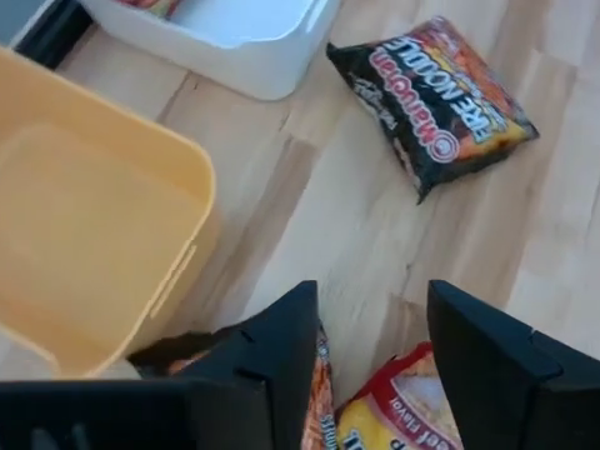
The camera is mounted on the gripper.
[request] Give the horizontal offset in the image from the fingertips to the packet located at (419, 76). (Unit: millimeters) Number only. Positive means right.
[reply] 50
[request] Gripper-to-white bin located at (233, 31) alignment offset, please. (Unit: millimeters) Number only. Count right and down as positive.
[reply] (-98, -97)
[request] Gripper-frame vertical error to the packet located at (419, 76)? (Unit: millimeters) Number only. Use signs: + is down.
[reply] -60
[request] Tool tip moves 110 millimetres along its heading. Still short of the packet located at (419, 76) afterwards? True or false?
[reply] True
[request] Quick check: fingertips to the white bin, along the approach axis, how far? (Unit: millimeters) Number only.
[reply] 284
